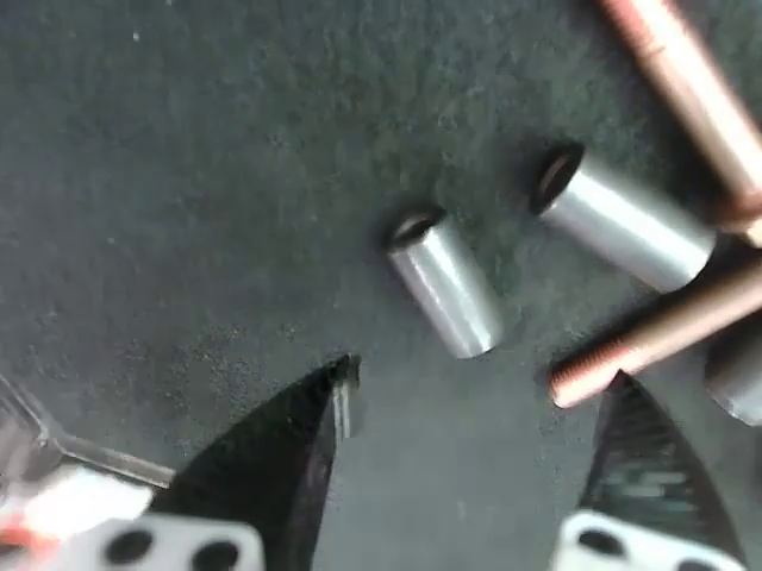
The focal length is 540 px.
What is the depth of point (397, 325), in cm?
16.1
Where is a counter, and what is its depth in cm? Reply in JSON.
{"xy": [179, 179], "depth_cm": 14.2}
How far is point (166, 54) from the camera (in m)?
0.12
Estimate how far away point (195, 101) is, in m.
0.13
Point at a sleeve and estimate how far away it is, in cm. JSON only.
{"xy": [444, 281], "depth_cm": 13.6}
